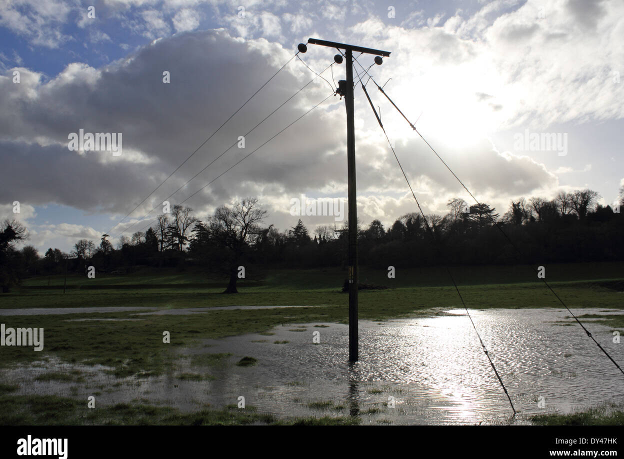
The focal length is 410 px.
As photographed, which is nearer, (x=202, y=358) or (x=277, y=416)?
(x=277, y=416)

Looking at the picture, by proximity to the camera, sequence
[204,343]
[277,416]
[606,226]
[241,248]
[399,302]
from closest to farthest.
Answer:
[277,416], [204,343], [399,302], [241,248], [606,226]

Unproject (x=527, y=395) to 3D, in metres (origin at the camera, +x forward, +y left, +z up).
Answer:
(7.51, -3.97, -3.06)

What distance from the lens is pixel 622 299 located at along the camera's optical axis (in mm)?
30340

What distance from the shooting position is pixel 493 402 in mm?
7157

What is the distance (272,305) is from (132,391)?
26.5m

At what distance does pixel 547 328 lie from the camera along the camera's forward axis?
1688 cm

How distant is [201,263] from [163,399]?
5062 cm

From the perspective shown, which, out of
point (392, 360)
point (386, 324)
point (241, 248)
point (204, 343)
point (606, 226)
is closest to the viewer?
point (392, 360)

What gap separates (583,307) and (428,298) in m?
13.7

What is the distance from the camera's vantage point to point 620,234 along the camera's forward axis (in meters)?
75.6

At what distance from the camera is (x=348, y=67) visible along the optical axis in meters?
12.4

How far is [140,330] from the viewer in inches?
736

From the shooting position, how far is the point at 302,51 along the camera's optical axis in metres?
11.4

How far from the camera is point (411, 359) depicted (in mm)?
11438

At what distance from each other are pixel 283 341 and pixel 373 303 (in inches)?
757

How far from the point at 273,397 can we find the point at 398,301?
1143 inches

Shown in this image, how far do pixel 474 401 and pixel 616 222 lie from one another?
89546mm

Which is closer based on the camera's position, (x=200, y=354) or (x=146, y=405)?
(x=146, y=405)

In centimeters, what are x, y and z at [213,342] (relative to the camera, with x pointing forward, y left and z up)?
(1495, 358, -411)

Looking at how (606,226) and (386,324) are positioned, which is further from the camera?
(606,226)

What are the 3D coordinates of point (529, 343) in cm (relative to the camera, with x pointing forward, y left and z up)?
(1350, -718, -376)

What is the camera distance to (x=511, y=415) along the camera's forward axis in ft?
20.9
